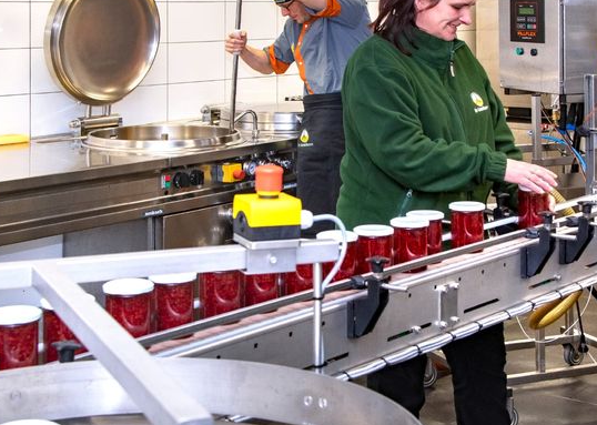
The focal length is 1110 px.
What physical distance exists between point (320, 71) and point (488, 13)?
231 centimetres

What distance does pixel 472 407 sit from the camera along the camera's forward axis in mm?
2786

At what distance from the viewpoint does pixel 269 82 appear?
5.34 m

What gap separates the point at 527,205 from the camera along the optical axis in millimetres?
2861

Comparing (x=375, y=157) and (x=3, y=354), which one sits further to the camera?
(x=375, y=157)

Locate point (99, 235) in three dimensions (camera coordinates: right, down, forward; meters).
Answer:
(-0.74, 0.09, 4.10)

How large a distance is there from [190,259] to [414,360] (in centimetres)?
125

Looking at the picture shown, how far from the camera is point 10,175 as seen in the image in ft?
11.6

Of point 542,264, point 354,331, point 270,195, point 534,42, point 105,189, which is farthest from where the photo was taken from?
point 534,42

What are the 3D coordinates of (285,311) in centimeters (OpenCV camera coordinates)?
(-2, 18, 203)

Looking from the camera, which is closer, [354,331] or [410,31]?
[354,331]

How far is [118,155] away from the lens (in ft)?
13.3

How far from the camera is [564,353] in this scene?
449 centimetres

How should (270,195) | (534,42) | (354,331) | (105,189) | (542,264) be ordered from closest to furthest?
1. (270,195)
2. (354,331)
3. (542,264)
4. (105,189)
5. (534,42)

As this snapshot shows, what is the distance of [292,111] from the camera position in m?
4.68

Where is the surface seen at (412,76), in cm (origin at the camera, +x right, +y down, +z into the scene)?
(28, -34, 278)

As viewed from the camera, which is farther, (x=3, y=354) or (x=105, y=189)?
(x=105, y=189)

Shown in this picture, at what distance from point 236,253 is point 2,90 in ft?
9.49

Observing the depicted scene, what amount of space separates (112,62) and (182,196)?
0.69 meters

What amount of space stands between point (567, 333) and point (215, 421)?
3.09 metres

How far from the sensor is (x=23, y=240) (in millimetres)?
3574

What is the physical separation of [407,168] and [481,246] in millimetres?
293

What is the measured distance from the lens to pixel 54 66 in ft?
13.8
